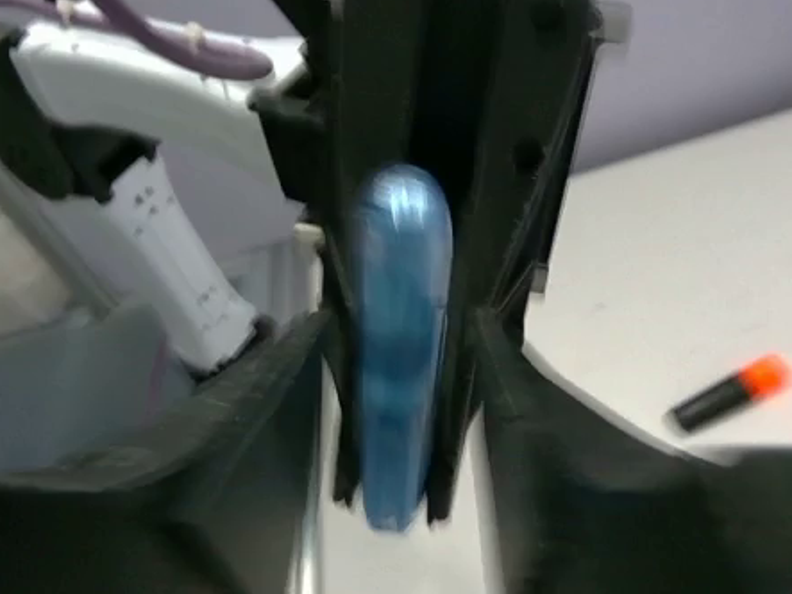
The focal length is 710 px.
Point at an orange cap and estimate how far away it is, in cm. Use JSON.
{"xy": [769, 373], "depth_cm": 59.6}
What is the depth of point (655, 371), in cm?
64.8
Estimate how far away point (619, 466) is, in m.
0.070
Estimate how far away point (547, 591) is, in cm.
6.0
